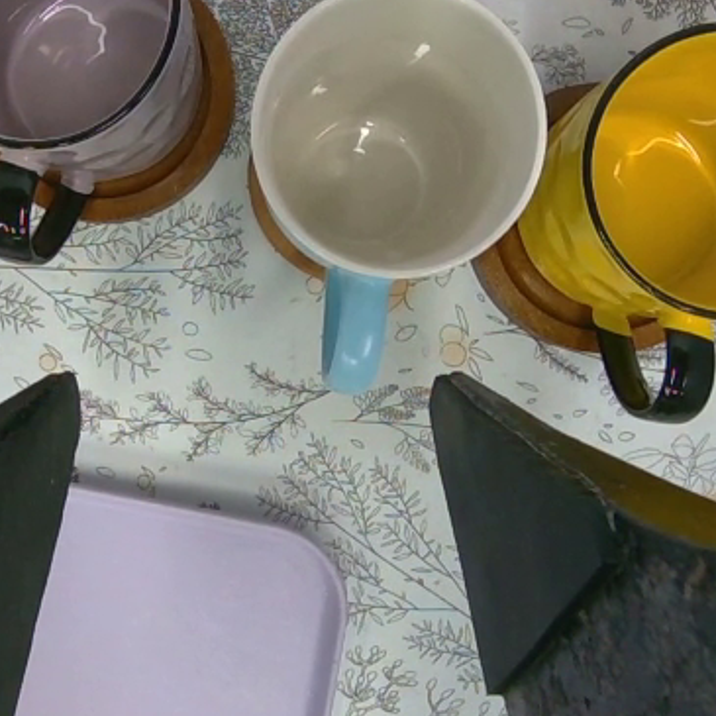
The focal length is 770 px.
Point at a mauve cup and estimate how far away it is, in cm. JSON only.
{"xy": [44, 22], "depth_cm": 30.6}
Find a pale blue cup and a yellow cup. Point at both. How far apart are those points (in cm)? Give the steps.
Pale blue cup: pixel (397, 112), depth ~ 29.3 cm
Yellow cup: pixel (707, 191), depth ~ 30.0 cm
Offset across the image ~ 12.7 cm
Depth offset = 30.0 - 29.3 = 0.7 cm
Straight-line distance = sqrt(offset across the image**2 + depth offset**2) = sqrt(12.7**2 + 0.7**2) = 12.7 cm
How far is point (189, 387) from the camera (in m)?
0.32
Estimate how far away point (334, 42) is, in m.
0.23
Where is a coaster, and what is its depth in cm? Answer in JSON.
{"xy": [528, 299], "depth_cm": 30.9}
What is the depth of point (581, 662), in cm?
8.3
